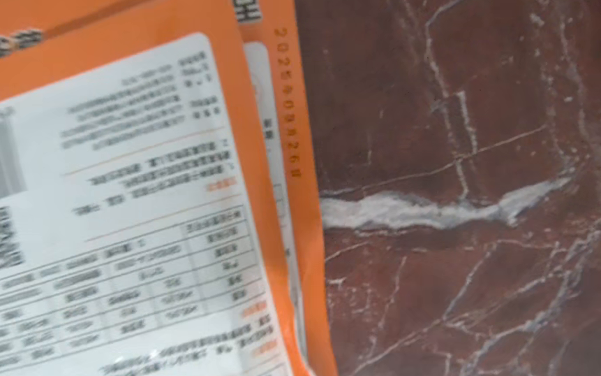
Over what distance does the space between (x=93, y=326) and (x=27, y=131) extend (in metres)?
0.057

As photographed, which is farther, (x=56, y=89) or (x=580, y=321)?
(x=580, y=321)

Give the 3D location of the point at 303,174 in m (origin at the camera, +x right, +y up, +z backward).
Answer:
(0.000, 0.003, -0.147)

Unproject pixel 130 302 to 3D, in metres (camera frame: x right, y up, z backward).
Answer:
(-0.052, -0.032, -0.135)

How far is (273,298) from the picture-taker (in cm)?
13.9

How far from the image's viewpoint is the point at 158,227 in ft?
0.450

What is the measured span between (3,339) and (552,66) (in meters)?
0.183

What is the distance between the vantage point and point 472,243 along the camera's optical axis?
0.153m

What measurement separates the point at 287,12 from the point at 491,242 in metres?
0.090

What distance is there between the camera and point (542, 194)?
15.5 cm

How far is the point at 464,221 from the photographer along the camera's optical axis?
0.501 ft

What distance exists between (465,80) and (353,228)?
0.053 meters

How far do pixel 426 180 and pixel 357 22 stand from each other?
0.160 feet

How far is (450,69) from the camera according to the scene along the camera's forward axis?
0.152 m

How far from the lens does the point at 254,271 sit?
13.9 cm

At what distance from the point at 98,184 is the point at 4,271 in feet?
0.124

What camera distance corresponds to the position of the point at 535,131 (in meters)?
0.155

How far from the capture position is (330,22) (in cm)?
14.9

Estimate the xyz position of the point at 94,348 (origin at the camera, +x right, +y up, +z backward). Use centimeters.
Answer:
(-6.3, -4.5, -13.3)
